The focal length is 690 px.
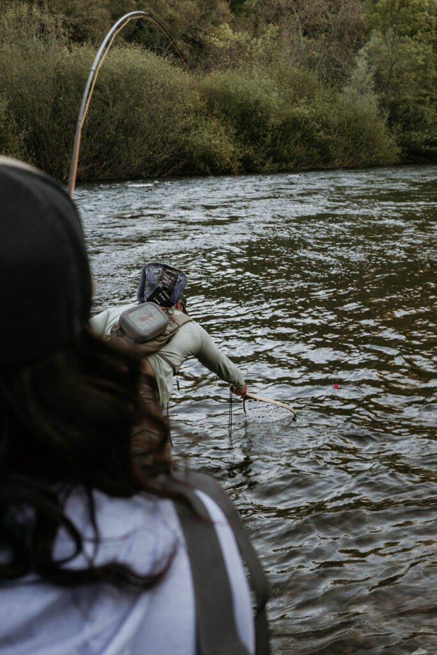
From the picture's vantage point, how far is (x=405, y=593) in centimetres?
344

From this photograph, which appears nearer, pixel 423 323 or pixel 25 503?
pixel 25 503

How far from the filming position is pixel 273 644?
123 inches

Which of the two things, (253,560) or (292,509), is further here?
(292,509)

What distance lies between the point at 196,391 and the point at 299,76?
93.0 ft

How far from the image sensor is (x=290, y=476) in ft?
15.7

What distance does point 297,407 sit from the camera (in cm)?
600

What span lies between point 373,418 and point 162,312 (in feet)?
7.47

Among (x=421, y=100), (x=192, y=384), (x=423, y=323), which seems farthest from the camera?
(x=421, y=100)

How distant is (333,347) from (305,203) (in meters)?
11.2

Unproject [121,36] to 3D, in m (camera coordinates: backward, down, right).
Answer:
(-39.19, -16.54, -5.50)

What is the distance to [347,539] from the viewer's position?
3988mm

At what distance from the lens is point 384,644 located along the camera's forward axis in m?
3.08

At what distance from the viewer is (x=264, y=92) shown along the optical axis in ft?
96.9

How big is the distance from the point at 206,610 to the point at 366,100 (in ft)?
113

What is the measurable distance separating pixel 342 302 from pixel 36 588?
8.94 metres

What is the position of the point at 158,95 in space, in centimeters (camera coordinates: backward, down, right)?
(-2552, -859, -223)

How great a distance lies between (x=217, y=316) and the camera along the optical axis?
8.96 meters

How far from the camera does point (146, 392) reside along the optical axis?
4.17 metres

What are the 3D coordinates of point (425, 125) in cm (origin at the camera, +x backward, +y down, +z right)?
(-3603, -1059, 1081)

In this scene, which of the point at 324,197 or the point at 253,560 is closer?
the point at 253,560

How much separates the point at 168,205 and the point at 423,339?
11459mm

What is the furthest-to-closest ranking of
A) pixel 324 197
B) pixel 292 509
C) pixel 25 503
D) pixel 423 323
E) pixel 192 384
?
pixel 324 197
pixel 423 323
pixel 192 384
pixel 292 509
pixel 25 503
